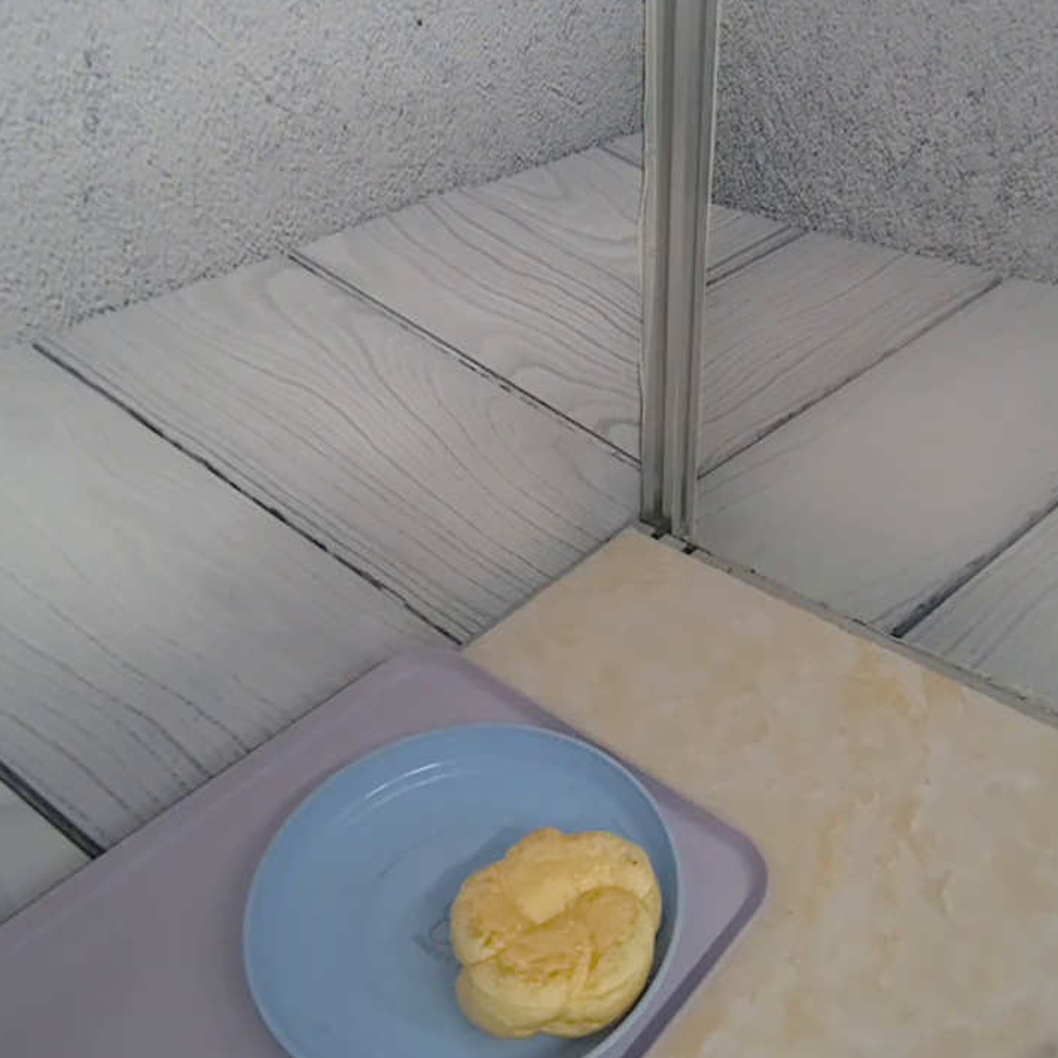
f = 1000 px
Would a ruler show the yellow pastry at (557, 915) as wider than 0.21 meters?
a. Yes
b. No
b

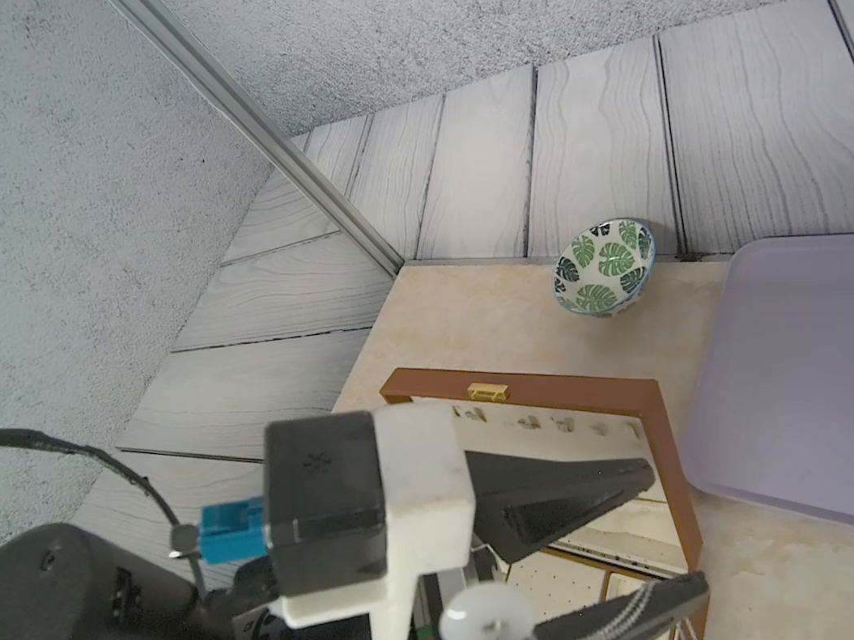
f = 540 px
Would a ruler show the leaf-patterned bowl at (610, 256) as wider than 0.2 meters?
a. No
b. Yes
a

